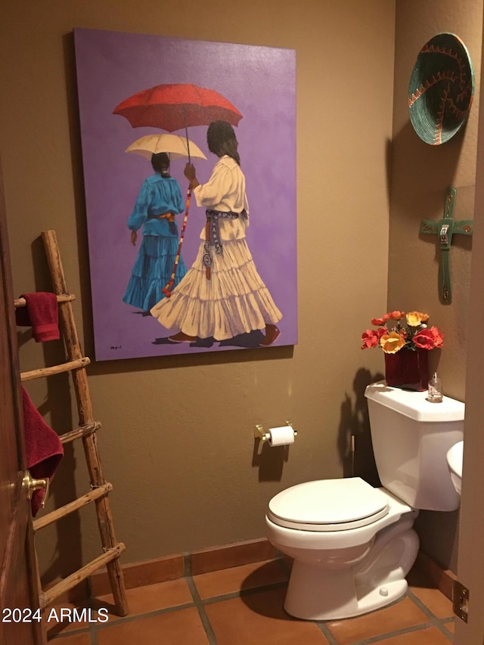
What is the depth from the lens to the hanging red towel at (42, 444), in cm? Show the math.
Edge pixels: (24, 388), (34, 517)
True size across the line of sight ~ 37.6 cm
Size in pixels = sqrt((34 - 24)**2 + (517 - 388)**2) = 129 px
Focal length ~ 540 px
Distance from the camera = focal length * true size / size in pixels = 540 * 37.6 / 129 = 157.4 cm
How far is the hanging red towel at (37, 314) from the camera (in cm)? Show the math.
Edge pixels: (38, 292), (38, 342)
True size across the line of sight ~ 17.1 cm
Size in pixels = 342 - 292 = 50 px
Distance from the camera = focal length * true size / size in pixels = 540 * 17.1 / 50 = 184.7 cm
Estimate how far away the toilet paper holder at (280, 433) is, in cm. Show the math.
Edge pixels: (254, 435), (297, 432)
True size across the line of sight ~ 18.5 cm
Size in pixels = sqrt((297 - 254)**2 + (435 - 432)**2) = 43 px
Distance from the camera = focal length * true size / size in pixels = 540 * 18.5 / 43 = 232.3 cm
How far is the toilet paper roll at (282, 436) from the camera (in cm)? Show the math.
Edge pixels: (269, 434), (296, 434)
True size across the line of sight ~ 11.2 cm
Size in pixels = 296 - 269 = 27 px
Distance from the camera = focal length * true size / size in pixels = 540 * 11.2 / 27 = 224.0 cm
